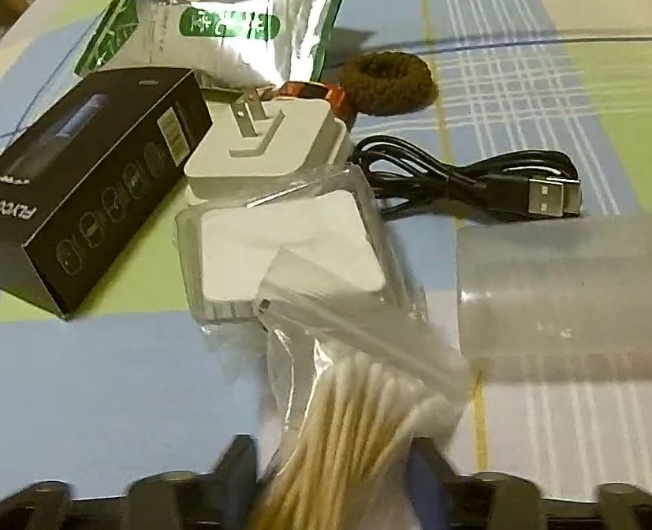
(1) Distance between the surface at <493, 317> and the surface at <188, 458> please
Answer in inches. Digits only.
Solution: 4.3
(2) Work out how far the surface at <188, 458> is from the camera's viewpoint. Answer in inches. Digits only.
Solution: 7.2
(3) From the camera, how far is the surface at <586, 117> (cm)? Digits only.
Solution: 25.3
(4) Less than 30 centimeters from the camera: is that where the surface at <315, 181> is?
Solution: Yes
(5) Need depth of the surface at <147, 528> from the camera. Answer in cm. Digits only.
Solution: 7.6
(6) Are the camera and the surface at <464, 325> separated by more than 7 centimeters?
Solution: Yes
